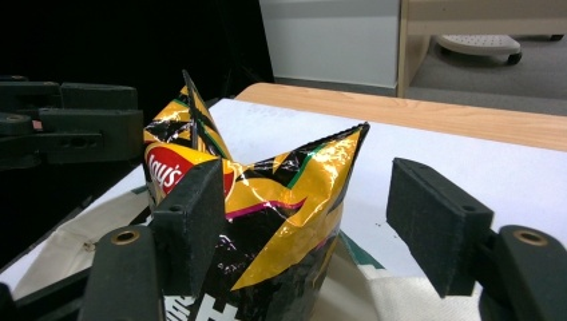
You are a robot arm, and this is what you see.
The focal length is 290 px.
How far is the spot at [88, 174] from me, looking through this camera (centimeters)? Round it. Close to 116 centimeters.
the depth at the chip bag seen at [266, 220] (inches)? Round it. Close to 5 inches.
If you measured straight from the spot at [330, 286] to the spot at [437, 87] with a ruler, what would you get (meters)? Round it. Around 1.54 meters.
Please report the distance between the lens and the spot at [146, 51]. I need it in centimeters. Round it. 118 centimeters from the camera.
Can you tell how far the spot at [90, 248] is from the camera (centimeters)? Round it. Somewhere near 26 centimeters.
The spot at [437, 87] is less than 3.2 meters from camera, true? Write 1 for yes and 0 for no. 1
